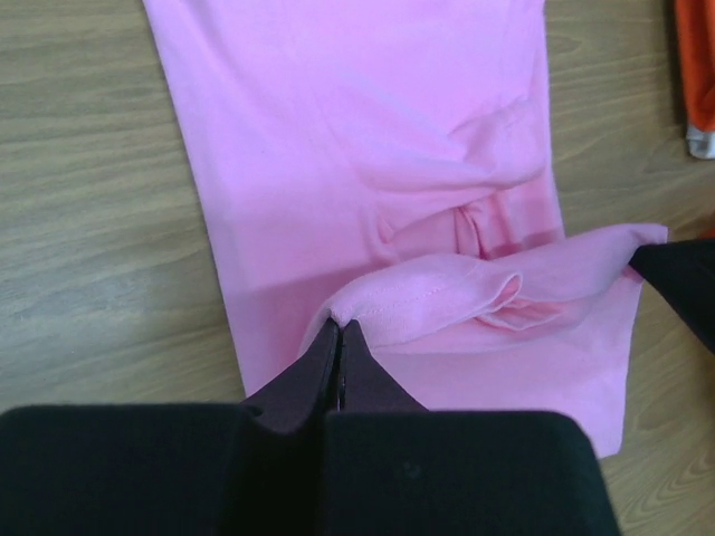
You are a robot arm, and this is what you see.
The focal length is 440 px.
Q: What's the camera's distance to the spot at [489, 356]? Use centimeters.
A: ~26.8 cm.
Q: Between the spot at [350, 296] and the spot at [374, 365], how far is it? Use centimeters.
A: ~6.6 cm.
Q: Looking at this photo, would you say the spot at [350, 296] is nearer to the camera than the spot at [374, 365]? Write 1 for yes and 0 for no.
A: 0
Q: Please tell me whether the spot at [235, 258] or the spot at [419, 53] is farther from the camera.
A: The spot at [419, 53].
Q: How much distance separates the camera from the spot at [21, 388]? Use centimeters.
A: ~19.5 cm.
Q: I'm wondering how far the spot at [432, 298] is from the spot at [489, 356]. Use centimeters.
A: ~10.6 cm.
Q: distance between the spot at [235, 258] and the spot at [419, 53]? Use centimeters.
A: ~16.7 cm.
